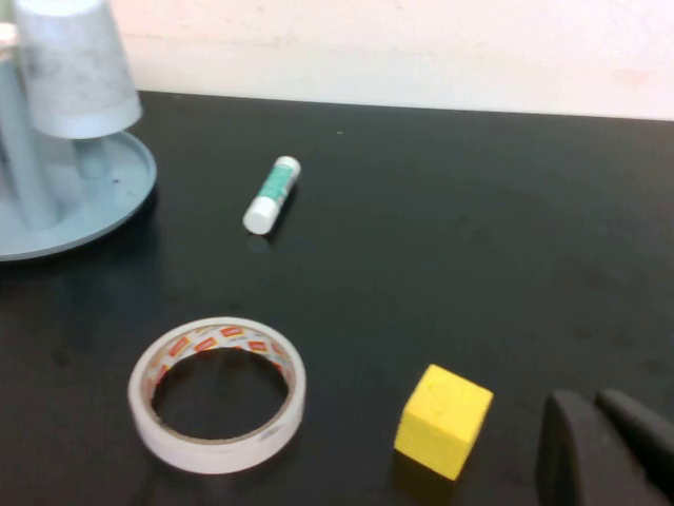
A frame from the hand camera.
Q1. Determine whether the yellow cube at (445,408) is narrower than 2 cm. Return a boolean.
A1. false

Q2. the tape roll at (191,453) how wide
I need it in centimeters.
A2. 8.9 cm

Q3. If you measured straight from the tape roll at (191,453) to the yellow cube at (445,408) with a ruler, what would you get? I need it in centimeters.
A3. 12.7 cm

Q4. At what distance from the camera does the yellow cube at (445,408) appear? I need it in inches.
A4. 12.5 in

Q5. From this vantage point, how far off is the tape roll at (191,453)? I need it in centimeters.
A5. 31.0 cm

